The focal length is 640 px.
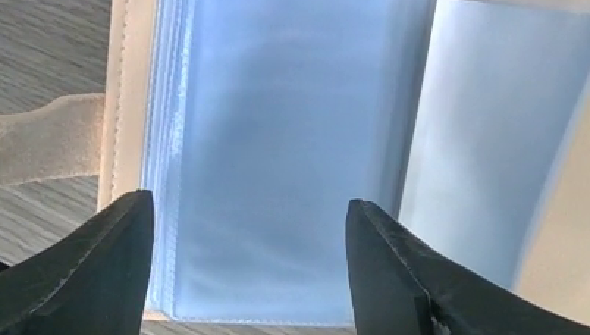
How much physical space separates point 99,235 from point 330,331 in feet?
0.347

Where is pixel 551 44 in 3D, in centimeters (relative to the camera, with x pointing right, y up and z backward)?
(6.1, 3.0, -15.5)

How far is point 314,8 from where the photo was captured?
0.526 ft

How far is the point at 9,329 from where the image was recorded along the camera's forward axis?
0.232 feet

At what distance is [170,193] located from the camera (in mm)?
163

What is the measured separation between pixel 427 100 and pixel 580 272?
0.057m

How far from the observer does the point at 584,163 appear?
0.517 feet

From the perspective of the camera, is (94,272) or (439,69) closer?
(94,272)

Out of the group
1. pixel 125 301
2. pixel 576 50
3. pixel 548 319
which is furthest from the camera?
pixel 576 50

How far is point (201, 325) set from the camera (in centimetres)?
21.4

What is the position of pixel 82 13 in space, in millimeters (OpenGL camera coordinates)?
(-70, 50, -202)

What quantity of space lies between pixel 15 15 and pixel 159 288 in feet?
0.368

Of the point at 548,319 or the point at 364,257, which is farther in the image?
the point at 364,257

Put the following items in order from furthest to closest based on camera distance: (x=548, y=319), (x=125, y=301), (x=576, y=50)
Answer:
1. (x=576, y=50)
2. (x=125, y=301)
3. (x=548, y=319)

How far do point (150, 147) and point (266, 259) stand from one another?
0.043 metres

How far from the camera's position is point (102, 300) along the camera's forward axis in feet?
0.335

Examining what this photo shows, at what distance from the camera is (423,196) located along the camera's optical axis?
174 mm

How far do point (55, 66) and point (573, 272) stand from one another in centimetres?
16.9

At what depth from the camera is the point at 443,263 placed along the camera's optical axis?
0.104m

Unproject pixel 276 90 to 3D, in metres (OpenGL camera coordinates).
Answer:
(-0.005, 0.020, -0.163)

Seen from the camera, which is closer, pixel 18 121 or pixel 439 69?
pixel 18 121

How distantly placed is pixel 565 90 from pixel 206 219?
0.310ft

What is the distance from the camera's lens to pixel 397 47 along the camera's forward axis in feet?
0.551
